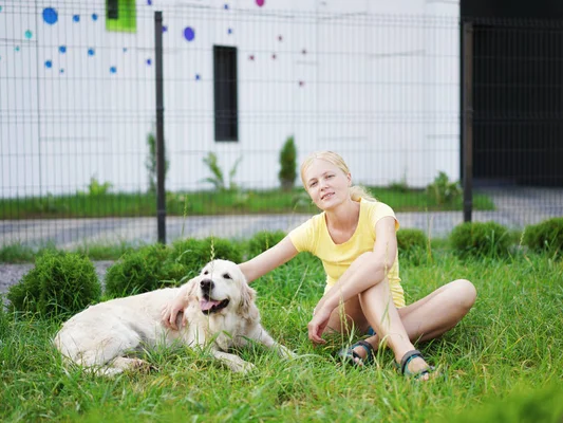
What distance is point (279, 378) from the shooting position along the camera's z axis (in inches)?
126

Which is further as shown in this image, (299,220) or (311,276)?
(299,220)

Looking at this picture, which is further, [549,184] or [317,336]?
[549,184]

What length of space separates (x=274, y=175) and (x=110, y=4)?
4.60 meters

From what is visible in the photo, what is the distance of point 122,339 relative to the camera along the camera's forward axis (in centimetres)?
359

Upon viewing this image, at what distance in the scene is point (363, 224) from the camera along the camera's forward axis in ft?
12.7

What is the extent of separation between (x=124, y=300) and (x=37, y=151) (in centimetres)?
807

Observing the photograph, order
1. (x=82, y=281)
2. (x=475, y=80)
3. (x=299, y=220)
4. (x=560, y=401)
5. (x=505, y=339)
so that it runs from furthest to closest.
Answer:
(x=475, y=80) > (x=299, y=220) > (x=82, y=281) > (x=505, y=339) > (x=560, y=401)

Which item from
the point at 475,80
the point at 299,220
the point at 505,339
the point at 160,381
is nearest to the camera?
the point at 160,381

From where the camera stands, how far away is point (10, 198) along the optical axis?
29.4ft

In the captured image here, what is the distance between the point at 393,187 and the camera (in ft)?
35.4

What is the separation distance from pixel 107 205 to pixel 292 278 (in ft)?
20.0

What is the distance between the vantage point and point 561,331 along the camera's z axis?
395 centimetres

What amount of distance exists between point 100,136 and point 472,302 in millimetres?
9828

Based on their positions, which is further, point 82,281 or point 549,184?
point 549,184

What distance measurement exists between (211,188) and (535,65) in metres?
8.56

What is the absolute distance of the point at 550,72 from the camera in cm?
1601

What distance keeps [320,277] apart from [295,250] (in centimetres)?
163

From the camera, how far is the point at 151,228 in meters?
9.83

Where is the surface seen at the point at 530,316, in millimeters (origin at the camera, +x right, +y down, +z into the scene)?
(1545, 651, 4202)

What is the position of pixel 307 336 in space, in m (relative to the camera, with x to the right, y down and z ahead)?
(0.16, 0.74, 4.01)

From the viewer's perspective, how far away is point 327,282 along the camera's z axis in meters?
4.12

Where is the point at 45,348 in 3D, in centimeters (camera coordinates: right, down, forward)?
(-130, 75, 376)
